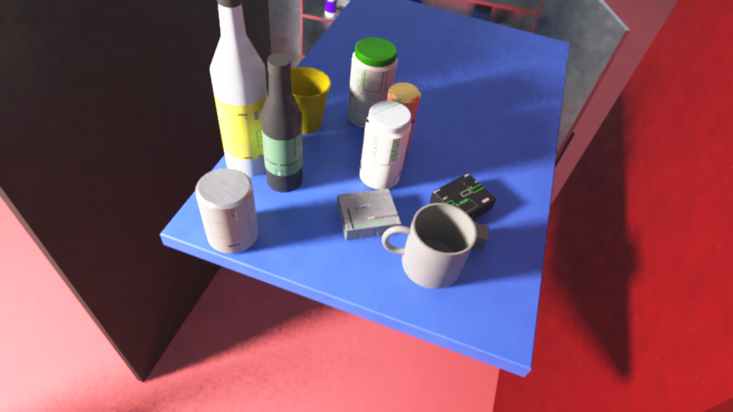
<question>What's the depth to the mug at x=440, y=236?</question>
<answer>28.8 in</answer>
<question>Estimate, in the real 3D scene, the distance from the bottle at x=281, y=128 to the surface at x=359, y=193.</question>
<answer>6.5 in</answer>
<question>Who's farther from the camera here, the bottle at x=281, y=128 or the cup at x=310, y=87?</question>
<answer>the cup</answer>
<question>Identify whichever of the surface at x=56, y=332 and the can at x=227, y=209 lies farther from the camera.</question>
<answer>the surface at x=56, y=332</answer>
<question>Please report the distance between the lens and the surface at x=227, y=240.</question>
<answer>26.2 in</answer>
<question>The surface at x=386, y=123 is how far from the camera?</question>
<answer>27.6 in</answer>
